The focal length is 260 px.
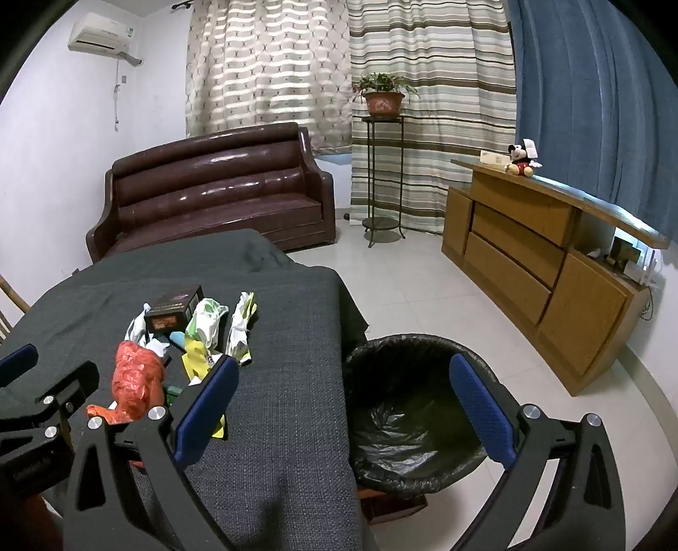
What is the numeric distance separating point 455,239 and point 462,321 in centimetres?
61.8

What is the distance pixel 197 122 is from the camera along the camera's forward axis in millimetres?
1715

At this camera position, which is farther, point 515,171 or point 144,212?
point 144,212

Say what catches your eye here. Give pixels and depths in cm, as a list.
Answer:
- tiled floor (423, 288): 138.0 cm
- bin (398, 352): 38.6 cm

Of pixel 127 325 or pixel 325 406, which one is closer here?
pixel 325 406

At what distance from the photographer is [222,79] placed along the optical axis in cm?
158.2

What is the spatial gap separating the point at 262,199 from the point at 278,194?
0.485 ft

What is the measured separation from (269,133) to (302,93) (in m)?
0.486

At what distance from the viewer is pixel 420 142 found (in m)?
1.730

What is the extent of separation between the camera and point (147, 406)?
127mm

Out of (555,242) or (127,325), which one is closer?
(127,325)

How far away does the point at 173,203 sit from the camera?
64.76 inches

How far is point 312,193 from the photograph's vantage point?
184.3 centimetres

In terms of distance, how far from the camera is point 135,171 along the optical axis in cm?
146.1

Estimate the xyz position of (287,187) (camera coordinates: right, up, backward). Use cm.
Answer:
(-44.9, 78.9, -195.6)

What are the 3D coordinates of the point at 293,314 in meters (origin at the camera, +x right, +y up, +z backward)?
(-0.055, -0.031, -0.280)

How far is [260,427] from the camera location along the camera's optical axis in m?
0.165

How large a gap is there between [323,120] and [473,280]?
177.6 cm
